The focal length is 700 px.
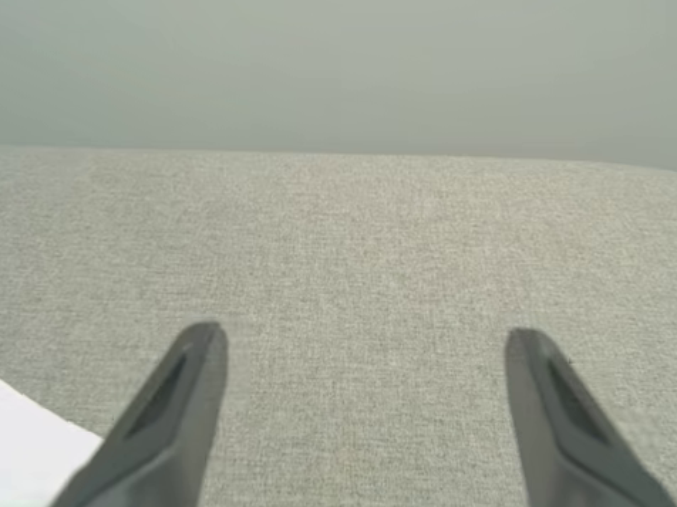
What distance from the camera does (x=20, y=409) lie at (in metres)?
0.233

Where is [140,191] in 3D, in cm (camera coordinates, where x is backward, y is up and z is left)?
(-38.7, 3.4, 10.9)

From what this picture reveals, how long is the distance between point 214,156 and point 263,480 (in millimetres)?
259

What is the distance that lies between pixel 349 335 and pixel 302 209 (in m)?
0.107

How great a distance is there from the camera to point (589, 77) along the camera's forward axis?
57.5cm

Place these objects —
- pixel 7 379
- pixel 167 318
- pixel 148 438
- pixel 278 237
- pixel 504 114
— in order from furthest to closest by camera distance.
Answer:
pixel 504 114
pixel 278 237
pixel 167 318
pixel 7 379
pixel 148 438

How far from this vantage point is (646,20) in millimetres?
544

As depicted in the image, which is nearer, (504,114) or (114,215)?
(114,215)

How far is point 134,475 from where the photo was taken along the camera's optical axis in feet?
0.253

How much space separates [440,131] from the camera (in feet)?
2.019

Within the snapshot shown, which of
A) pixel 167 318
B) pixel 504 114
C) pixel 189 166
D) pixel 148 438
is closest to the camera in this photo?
pixel 148 438

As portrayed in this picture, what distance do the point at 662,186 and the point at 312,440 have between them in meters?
0.305

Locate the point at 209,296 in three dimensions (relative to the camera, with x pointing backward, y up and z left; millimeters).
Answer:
(-302, -19, 56)

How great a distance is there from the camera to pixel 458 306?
12.03 inches

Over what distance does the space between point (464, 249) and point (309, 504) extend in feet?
0.547

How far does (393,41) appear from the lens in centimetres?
57.4

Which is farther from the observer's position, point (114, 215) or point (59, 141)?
point (59, 141)

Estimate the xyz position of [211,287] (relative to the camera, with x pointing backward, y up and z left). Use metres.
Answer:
(-0.307, -0.016, 0.056)

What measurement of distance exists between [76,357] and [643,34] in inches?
19.33

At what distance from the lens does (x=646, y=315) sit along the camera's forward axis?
31.1 cm

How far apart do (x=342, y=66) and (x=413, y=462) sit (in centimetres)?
42.4

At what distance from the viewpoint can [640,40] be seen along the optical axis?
21.77 inches

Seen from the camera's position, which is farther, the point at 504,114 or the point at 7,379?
the point at 504,114
